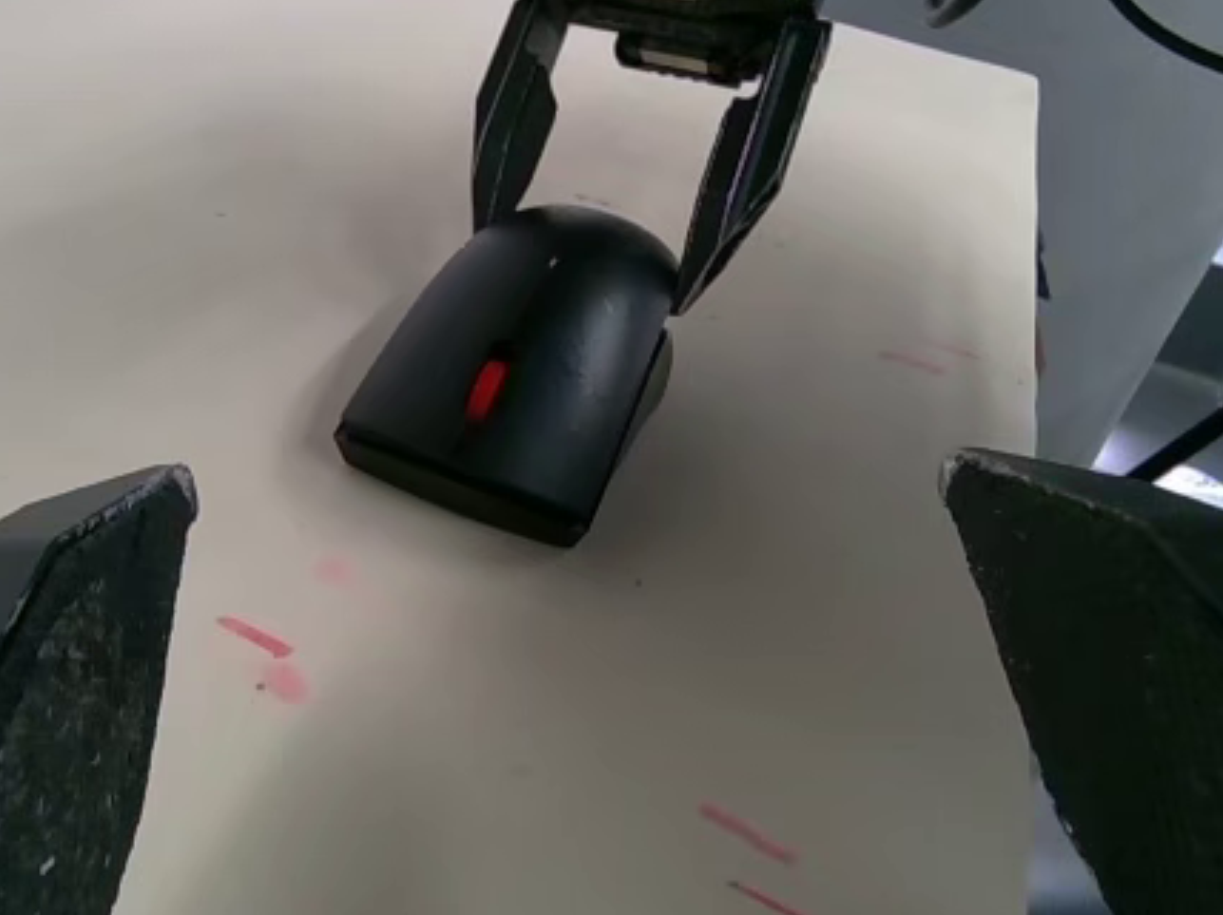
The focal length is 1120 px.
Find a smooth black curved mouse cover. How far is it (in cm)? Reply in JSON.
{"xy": [511, 386], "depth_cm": 23.4}
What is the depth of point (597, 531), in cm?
23.5
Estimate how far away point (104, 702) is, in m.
0.080
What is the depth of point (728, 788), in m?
0.183
